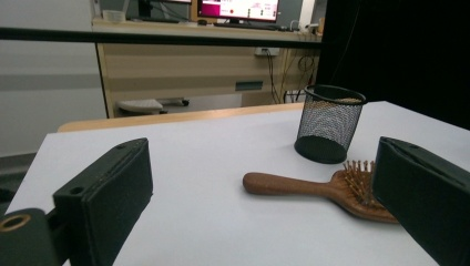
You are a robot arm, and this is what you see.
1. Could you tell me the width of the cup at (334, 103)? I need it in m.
About 0.08 m.
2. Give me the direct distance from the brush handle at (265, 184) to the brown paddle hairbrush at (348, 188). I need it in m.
About 0.10 m.
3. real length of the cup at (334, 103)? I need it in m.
About 0.12 m.
